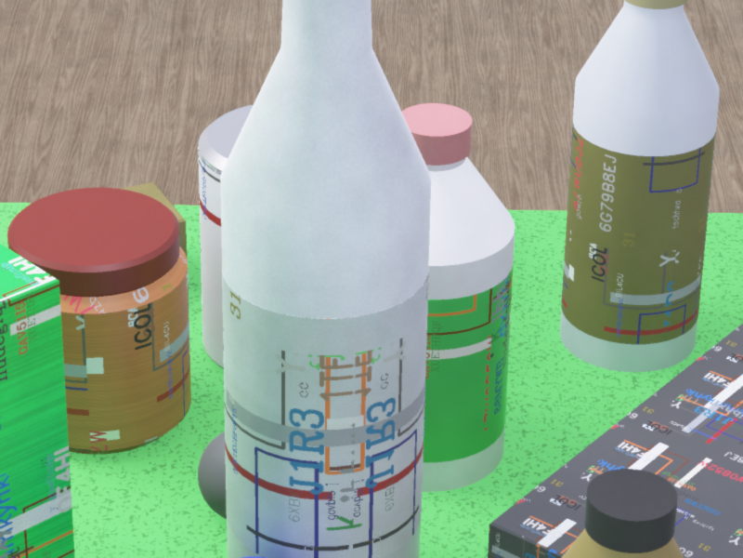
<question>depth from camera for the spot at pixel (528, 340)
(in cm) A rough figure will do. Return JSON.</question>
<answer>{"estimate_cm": 114}</answer>
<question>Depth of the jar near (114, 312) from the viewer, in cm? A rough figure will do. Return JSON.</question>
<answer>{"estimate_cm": 101}</answer>
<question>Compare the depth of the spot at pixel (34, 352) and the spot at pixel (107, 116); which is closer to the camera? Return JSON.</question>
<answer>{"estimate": "spot at pixel (34, 352)"}</answer>
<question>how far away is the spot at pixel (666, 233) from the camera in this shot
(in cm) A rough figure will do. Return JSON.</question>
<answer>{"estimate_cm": 108}</answer>
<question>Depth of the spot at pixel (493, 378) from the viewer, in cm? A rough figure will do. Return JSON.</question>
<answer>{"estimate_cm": 102}</answer>
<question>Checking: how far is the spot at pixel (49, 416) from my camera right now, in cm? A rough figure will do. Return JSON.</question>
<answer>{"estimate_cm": 88}</answer>
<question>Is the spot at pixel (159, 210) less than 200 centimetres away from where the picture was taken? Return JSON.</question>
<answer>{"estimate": true}</answer>
